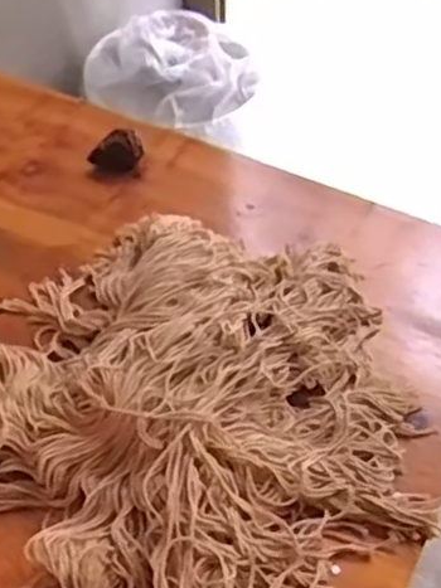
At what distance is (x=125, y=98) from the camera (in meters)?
1.279

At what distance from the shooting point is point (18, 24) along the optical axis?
4.154 feet

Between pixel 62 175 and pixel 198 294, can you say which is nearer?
pixel 198 294

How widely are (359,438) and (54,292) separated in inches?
9.81

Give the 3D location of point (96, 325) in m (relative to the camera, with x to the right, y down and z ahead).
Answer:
(-0.086, 0.023, 0.551)

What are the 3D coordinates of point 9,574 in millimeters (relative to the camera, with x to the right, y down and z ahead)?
(-122, 161, 439)

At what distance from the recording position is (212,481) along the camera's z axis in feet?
1.434

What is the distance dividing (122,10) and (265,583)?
1269 mm

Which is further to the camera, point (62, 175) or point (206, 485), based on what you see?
point (62, 175)

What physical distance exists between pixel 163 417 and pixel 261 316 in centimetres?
11.2

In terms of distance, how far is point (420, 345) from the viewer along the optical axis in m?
0.551

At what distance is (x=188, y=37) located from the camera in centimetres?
131.1

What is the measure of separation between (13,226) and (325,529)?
0.352 metres

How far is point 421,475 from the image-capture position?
0.482 meters

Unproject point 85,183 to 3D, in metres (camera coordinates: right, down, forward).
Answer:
(-0.111, -0.089, 0.668)

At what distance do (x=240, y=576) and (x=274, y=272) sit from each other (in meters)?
0.233

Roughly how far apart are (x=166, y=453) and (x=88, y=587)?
0.085 meters

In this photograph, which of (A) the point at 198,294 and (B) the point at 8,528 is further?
(A) the point at 198,294

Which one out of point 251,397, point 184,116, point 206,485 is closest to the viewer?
point 206,485

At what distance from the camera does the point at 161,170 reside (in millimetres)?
684

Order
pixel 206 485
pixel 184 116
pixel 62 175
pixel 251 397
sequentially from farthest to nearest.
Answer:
pixel 184 116
pixel 62 175
pixel 251 397
pixel 206 485

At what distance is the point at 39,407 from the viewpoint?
19.13 inches

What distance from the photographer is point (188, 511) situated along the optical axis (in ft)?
1.395
